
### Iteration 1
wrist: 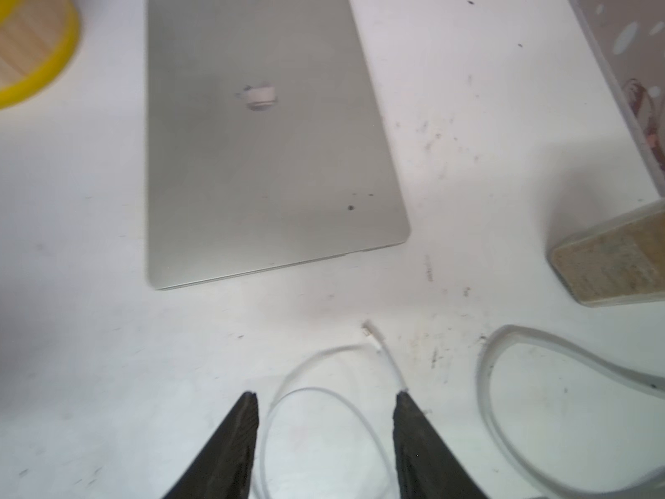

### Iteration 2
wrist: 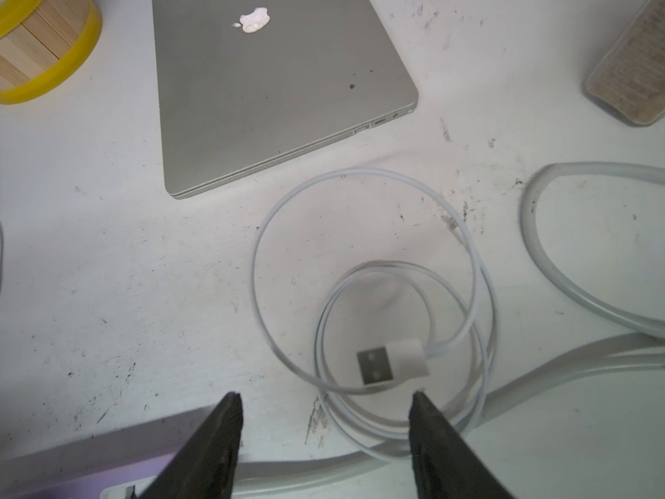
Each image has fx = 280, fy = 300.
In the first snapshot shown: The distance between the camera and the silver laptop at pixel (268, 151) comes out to 25 cm.

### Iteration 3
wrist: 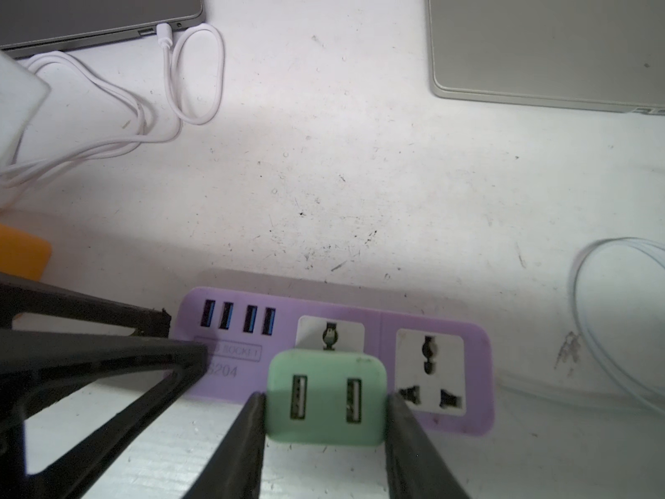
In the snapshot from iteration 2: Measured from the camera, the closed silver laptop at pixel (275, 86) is 24 cm away.

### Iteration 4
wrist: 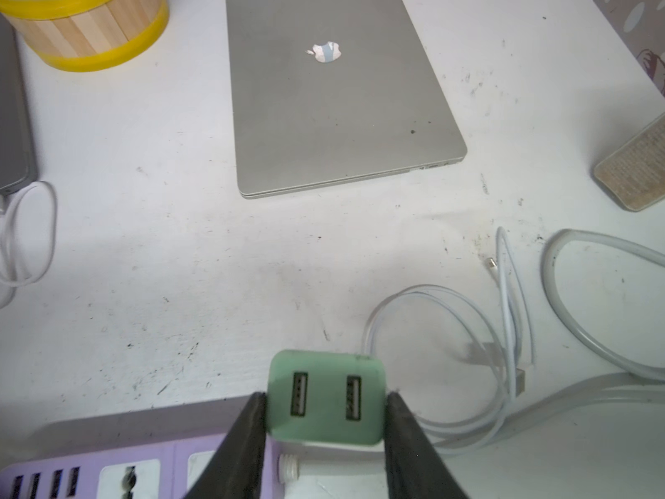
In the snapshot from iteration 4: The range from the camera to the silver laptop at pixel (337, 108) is 28 cm.
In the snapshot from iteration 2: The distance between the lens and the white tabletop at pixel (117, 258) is 22 cm.
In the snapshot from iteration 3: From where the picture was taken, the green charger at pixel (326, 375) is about 9 cm away.
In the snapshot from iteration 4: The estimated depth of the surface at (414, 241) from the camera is 25 cm.
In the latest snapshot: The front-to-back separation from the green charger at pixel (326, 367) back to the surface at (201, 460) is 6 cm.
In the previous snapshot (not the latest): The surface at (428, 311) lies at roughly 18 cm from the camera.
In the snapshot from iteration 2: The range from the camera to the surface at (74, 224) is 24 cm.
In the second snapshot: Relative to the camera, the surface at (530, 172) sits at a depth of 20 cm.
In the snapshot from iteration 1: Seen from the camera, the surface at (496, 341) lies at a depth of 22 cm.
